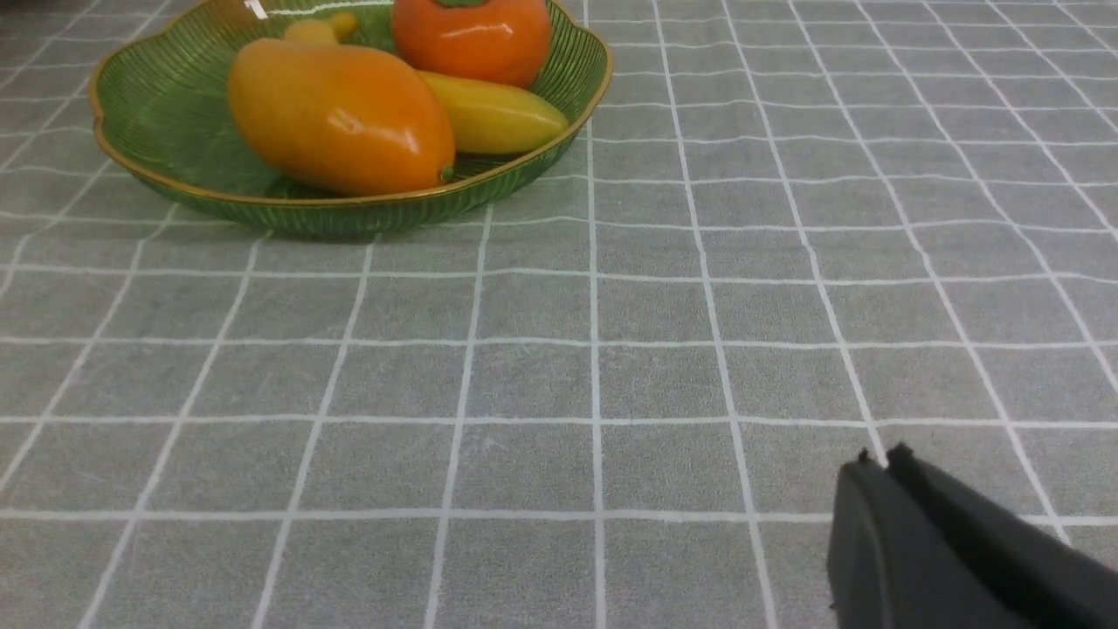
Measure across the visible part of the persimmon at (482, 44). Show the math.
Physical size ≈ 8.0 cm
Endpoints: (396, 44), (550, 44)
Apparent size = 550 − 396 = 154 px
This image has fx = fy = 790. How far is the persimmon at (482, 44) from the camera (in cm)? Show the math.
Distance = focal length × physical size / apparent size = 790 × 8.0 / 154 = 41.0 cm
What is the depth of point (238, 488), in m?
0.256
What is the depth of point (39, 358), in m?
0.297
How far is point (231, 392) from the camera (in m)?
0.286
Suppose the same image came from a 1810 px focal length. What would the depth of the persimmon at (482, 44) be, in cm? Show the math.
Distance = focal length × physical size / apparent size = 1810 × 8.0 / 154 = 94.0 cm
